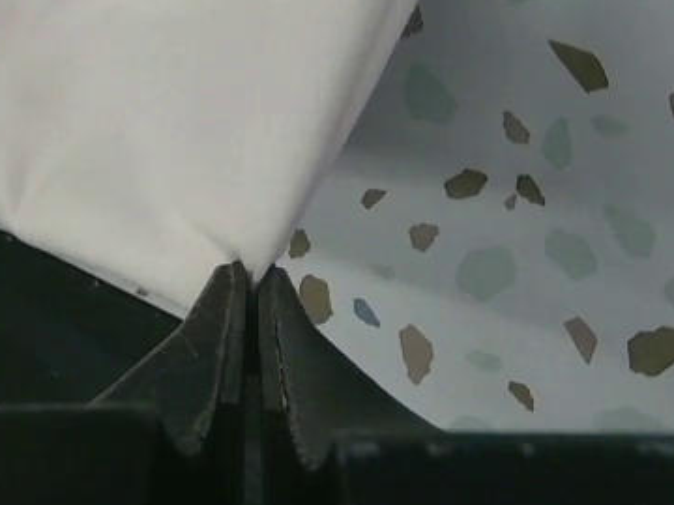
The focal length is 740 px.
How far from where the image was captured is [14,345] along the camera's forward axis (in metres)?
0.387

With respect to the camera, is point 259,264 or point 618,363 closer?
point 259,264

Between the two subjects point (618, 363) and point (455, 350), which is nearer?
point (618, 363)

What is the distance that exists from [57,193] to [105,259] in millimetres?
35

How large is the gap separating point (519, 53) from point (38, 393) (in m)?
0.309

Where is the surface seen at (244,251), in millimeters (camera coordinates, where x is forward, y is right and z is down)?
(162, -21, 0)

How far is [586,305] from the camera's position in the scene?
0.217 metres

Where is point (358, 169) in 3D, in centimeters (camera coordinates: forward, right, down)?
(24.1, 0.7, -2.7)

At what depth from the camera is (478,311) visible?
236 mm

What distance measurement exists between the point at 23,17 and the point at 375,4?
0.518ft

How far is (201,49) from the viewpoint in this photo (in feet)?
0.725

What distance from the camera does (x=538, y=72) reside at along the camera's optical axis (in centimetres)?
20.1

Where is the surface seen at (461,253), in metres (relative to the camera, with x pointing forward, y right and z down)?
(0.232, 0.038, 0.000)

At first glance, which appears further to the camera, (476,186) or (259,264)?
(476,186)

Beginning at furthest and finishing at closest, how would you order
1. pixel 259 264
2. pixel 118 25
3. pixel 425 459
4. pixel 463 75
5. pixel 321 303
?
pixel 321 303 → pixel 118 25 → pixel 463 75 → pixel 259 264 → pixel 425 459

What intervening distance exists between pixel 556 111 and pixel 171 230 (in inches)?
4.28

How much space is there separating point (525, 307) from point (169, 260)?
10.6cm

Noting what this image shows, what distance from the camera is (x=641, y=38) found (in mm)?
185

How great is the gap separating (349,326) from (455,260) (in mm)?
51

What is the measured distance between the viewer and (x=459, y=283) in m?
0.236

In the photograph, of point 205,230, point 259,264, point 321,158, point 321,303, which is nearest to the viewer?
point 259,264

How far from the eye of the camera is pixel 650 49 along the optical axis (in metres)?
0.185

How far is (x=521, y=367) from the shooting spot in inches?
9.22
